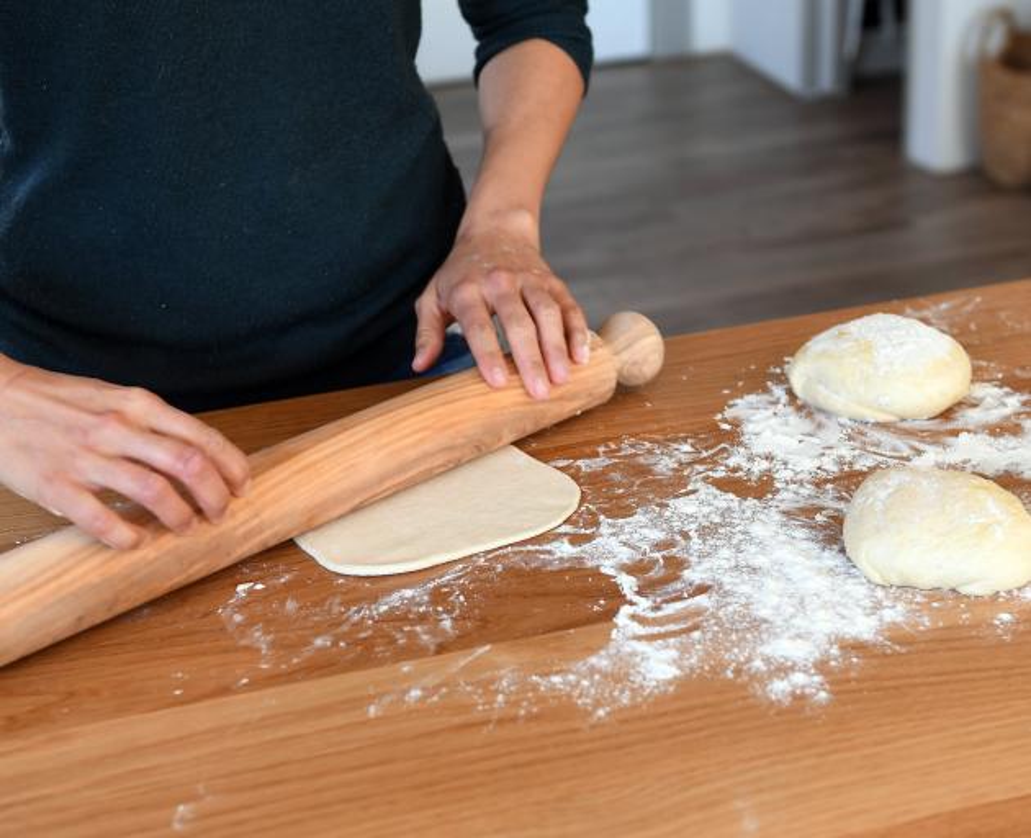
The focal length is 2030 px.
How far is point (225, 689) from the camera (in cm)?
117.4
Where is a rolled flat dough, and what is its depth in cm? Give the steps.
Position in the image: (447, 518)
Edge pixels: (310, 554), (571, 482)
Size in pixels = √((571 - 310)² + (554 - 482)²) = 271 px
Real size ≈ 17.5 cm
Depth = focal length · real size / size in pixels = 2030 · 17.5 / 271 = 131.1 cm
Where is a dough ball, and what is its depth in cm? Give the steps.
Position in the image: (881, 370)
Edge pixels: (787, 370), (969, 370)
Size in pixels = 969 - 787 = 182 px
Real size ≈ 12.3 cm
Depth = focal length · real size / size in pixels = 2030 · 12.3 / 182 = 137.2 cm
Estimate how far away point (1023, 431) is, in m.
1.355
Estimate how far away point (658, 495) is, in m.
1.312
